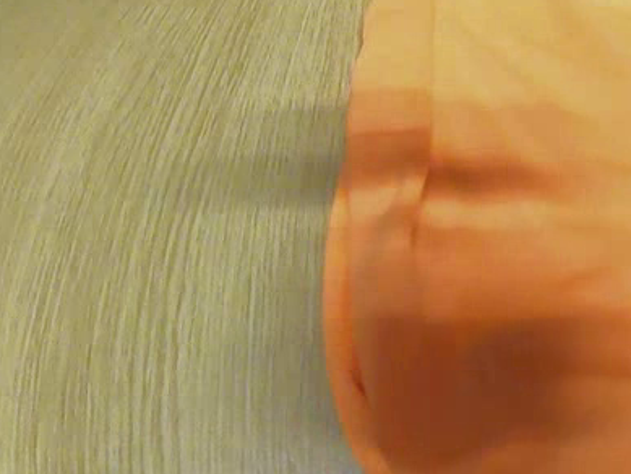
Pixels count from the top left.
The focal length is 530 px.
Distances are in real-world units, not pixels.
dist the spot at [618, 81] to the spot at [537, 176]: 83 mm.
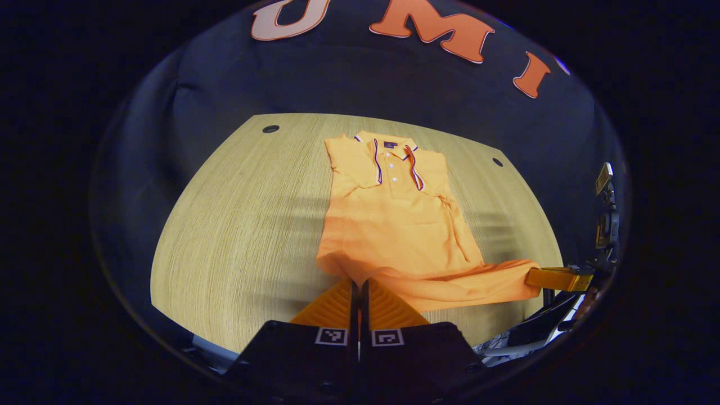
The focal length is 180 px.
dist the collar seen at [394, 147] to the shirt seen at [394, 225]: 290 mm.
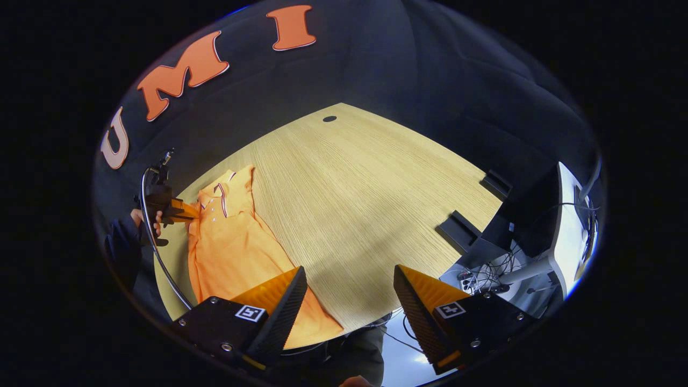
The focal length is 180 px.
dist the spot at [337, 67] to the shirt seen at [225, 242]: 768 mm.
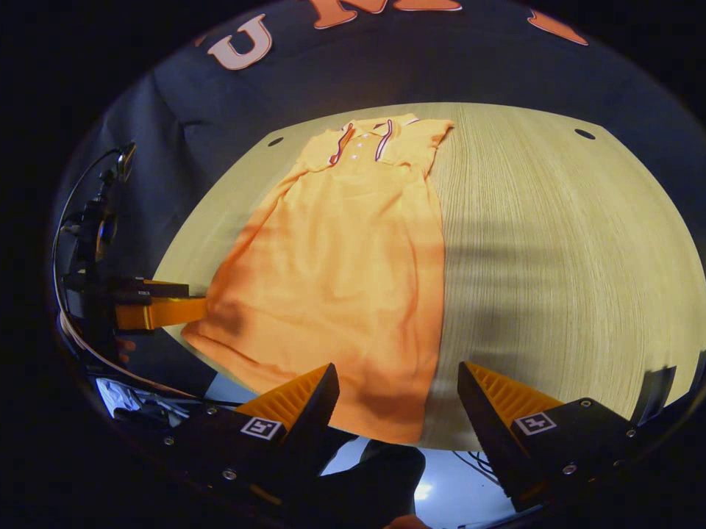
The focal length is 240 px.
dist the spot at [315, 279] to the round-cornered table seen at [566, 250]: 270 mm.
